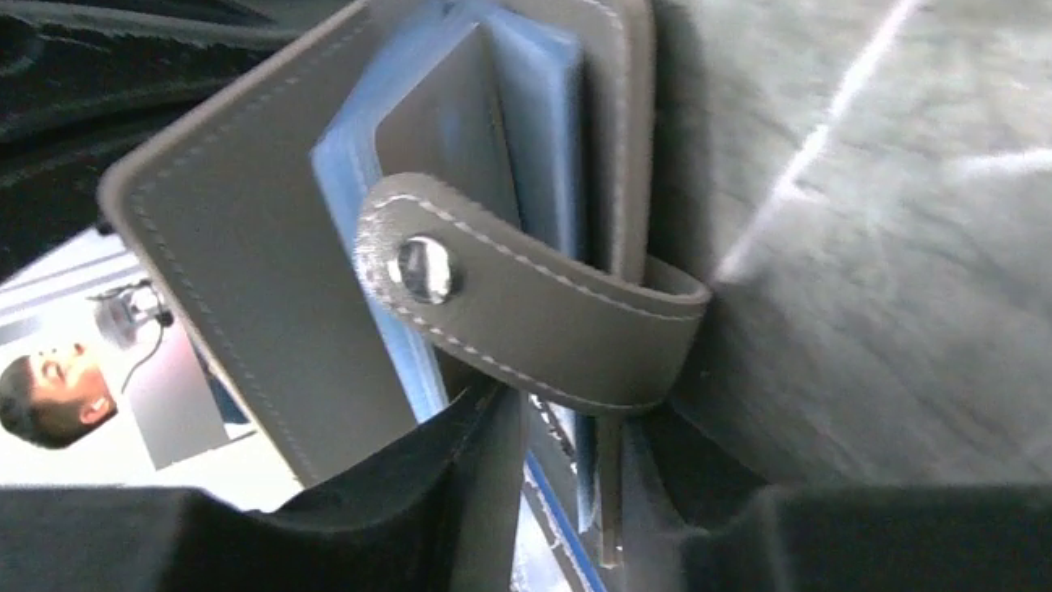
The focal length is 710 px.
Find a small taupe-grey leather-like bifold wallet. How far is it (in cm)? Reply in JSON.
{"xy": [576, 330], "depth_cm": 9.5}
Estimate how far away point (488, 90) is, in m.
0.11
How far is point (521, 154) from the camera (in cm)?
11.0
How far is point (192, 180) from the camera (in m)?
0.10
